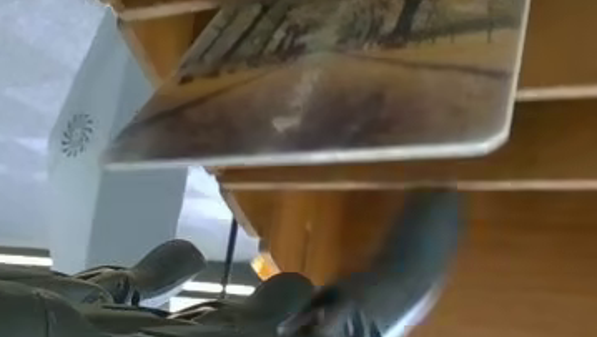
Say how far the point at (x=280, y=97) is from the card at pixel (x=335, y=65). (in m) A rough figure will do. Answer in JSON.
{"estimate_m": 0.01}
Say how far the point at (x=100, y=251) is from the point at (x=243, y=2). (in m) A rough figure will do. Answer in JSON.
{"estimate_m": 1.14}
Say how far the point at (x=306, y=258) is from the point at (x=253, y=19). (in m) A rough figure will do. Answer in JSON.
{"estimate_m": 0.11}
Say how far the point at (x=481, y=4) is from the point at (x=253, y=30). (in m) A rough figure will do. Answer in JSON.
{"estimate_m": 0.04}
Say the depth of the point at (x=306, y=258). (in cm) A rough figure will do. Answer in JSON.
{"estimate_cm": 22}
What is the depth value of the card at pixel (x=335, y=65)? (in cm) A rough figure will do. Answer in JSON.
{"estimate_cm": 10}
